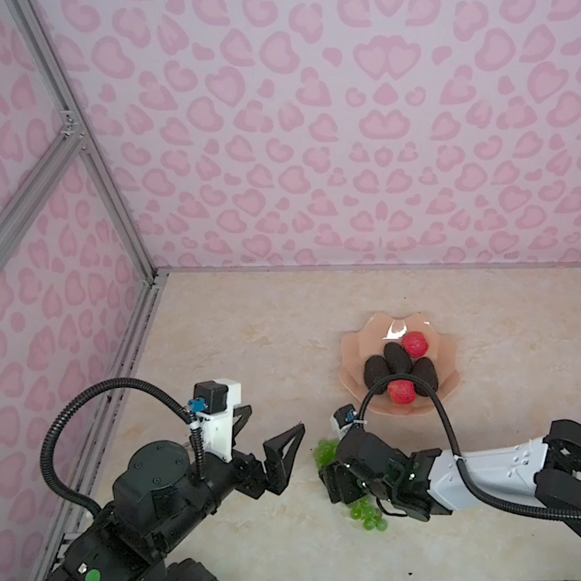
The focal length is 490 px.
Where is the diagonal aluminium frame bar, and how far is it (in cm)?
(66, 135), 92.1 cm
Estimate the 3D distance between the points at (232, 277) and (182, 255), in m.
0.140
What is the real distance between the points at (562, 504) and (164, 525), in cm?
40.1
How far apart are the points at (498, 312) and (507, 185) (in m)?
0.289
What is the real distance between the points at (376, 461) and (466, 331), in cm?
51.5
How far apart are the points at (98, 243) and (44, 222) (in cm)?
17.2
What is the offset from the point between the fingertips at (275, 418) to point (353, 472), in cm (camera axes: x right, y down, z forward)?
10.7, 8.5, 3.6
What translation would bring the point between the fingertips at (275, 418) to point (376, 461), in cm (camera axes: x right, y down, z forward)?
13.8, 6.3, 1.3
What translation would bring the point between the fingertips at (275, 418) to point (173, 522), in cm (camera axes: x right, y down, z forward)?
-8.1, 7.5, -15.3
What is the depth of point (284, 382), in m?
1.025
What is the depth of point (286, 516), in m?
0.851
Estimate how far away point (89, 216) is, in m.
1.026
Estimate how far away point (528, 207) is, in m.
1.137
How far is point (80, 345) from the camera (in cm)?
99.7
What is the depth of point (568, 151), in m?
1.026
